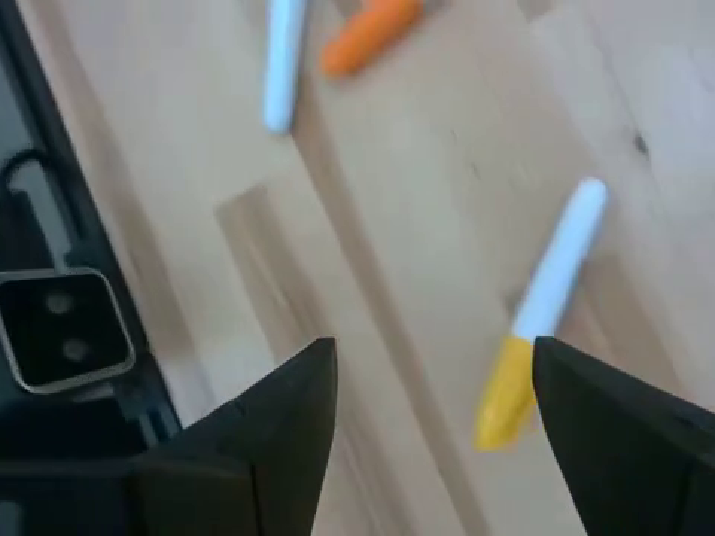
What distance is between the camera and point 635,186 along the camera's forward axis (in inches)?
5.32

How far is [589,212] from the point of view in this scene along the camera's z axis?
135 millimetres

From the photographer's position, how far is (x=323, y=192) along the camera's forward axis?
0.173 meters

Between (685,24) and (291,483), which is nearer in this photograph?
(291,483)

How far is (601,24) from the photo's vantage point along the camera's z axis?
5.38 inches

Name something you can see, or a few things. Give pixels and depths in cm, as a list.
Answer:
- yellow marker (541, 316): 13.8 cm

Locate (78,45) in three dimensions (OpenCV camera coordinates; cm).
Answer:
(-11.9, -9.5, 21.3)

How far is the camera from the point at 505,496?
6.04 inches

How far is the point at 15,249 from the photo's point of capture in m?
0.205

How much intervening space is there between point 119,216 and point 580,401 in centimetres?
19.3

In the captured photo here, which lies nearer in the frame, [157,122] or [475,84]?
[475,84]

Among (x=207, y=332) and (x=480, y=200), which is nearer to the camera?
(x=480, y=200)

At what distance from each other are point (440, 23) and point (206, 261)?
4.77 inches

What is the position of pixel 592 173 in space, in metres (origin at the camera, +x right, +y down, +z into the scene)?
(0.070, -0.028, 0.139)

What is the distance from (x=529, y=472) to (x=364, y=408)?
0.059 m

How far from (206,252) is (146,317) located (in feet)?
0.134

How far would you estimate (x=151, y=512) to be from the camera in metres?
0.040

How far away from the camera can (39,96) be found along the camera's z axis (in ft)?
0.728
